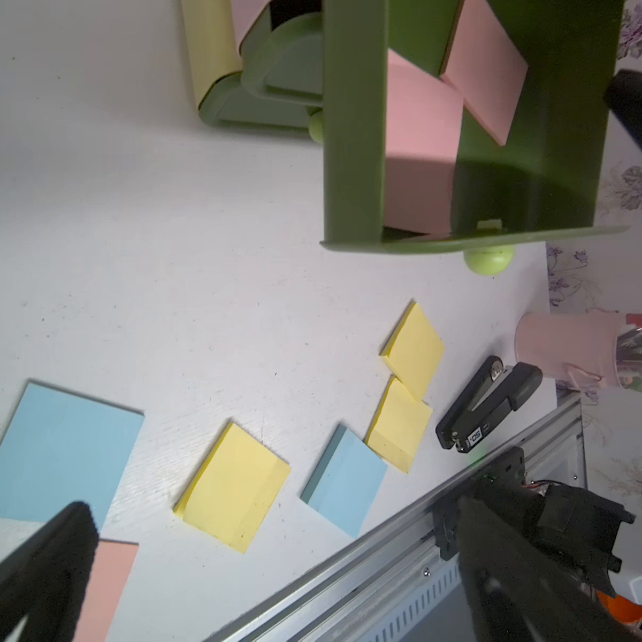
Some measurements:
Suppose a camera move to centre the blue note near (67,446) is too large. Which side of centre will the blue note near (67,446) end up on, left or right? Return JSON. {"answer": "right"}
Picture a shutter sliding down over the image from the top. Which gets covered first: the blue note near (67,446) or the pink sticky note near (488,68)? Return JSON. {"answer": "the pink sticky note"}
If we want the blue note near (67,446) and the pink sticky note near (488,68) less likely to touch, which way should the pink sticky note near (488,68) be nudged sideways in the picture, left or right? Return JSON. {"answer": "right"}
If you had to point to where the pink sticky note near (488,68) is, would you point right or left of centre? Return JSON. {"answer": "right"}
